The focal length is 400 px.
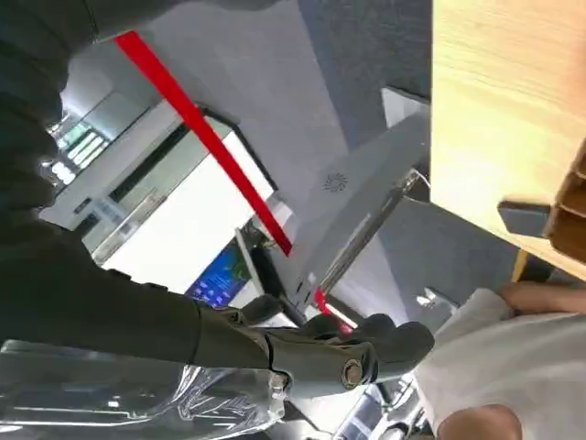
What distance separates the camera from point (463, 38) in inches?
14.49

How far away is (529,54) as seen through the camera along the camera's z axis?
33.4 centimetres

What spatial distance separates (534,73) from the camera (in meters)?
0.345

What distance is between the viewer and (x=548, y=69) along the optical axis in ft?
1.090

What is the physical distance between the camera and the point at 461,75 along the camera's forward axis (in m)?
0.403

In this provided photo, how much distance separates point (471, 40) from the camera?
0.364 meters

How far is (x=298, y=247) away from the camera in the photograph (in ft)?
4.919

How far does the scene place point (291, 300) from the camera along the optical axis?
1435 millimetres

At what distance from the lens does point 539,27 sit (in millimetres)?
310
